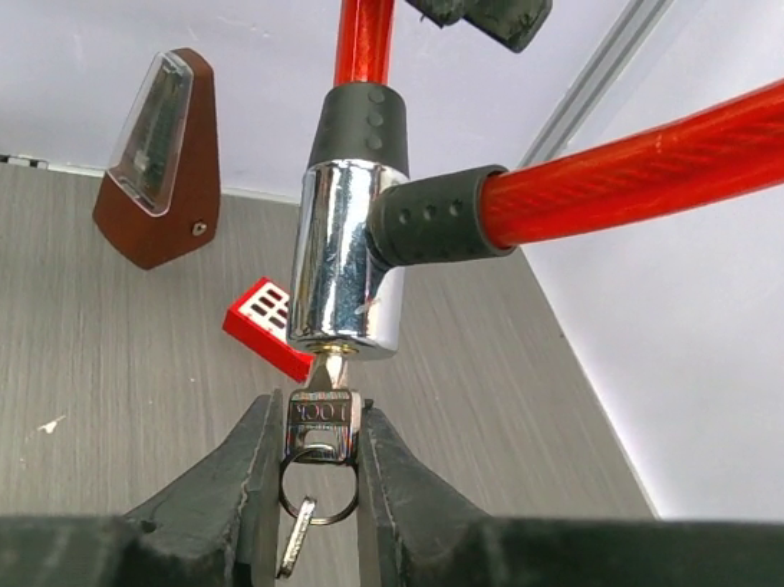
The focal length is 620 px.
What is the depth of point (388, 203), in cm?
12.8
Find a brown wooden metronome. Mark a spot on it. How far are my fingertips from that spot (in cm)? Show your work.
Where the fingertips would meet: pixel (320, 416), depth ≈ 14.9 cm
Brown wooden metronome: pixel (158, 194), depth ≈ 59.2 cm
Forward = object depth - fingertip depth = 59.2 - 14.9 = 44.3 cm
Right of the fingertips ≈ -16.4 cm
Down from the fingertips ≈ -16.2 cm
Total distance = √(forward² + right² + down²) = √(44.3² + (-16.4)² + (-16.2)²) = 49.9 cm
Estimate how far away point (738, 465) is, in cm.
61.2
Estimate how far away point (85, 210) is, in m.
0.657
